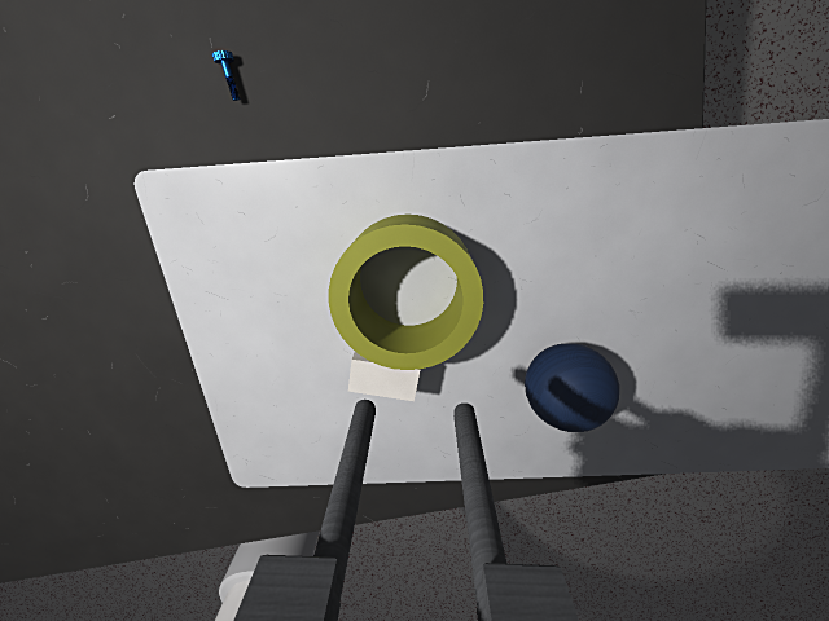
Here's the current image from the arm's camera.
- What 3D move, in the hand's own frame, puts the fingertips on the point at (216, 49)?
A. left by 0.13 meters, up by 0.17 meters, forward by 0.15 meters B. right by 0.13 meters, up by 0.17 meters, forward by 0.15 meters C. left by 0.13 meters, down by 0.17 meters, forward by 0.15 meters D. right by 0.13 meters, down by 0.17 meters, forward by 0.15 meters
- A
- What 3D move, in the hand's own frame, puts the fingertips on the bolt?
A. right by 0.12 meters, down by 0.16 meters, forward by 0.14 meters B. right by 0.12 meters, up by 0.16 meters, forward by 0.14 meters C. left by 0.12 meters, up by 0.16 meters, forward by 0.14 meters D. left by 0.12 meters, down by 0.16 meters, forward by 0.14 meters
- C
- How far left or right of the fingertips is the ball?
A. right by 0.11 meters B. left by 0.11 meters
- A
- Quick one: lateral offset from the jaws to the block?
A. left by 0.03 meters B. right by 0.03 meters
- A
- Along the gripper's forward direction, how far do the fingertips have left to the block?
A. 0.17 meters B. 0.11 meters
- B
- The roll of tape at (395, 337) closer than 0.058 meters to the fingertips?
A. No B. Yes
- A
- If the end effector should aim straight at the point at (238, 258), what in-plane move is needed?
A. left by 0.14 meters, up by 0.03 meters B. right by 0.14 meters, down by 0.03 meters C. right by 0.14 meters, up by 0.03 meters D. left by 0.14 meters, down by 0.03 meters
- A
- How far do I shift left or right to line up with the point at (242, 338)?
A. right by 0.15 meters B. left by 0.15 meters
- B
